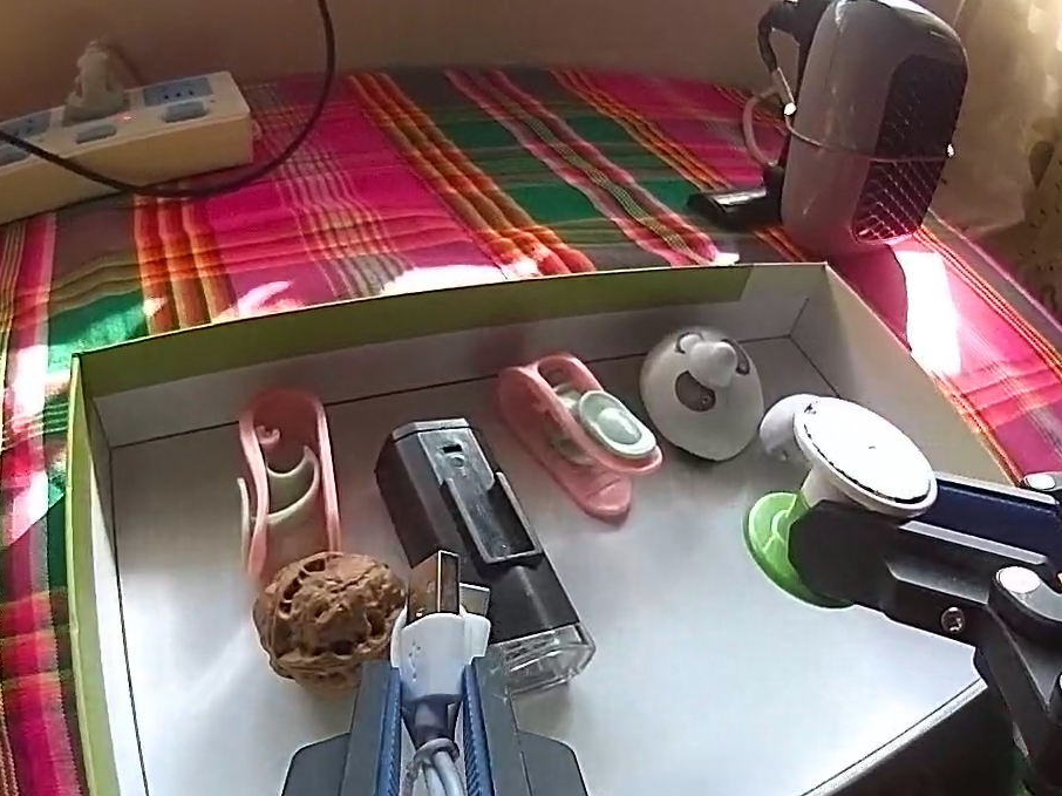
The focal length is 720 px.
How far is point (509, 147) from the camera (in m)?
0.331
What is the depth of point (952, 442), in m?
0.181
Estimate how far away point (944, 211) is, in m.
0.568
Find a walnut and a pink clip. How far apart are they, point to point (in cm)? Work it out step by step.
Walnut: pixel (325, 612), depth ≈ 13.2 cm
Pink clip: pixel (586, 443), depth ≈ 17.5 cm
Offset across the image ≈ 6.8 cm
Depth offset = 17.5 - 13.2 = 4.3 cm
Distance = sqrt(offset across the image^2 + depth offset^2) = sqrt(6.8^2 + 4.3^2) = 8.0 cm
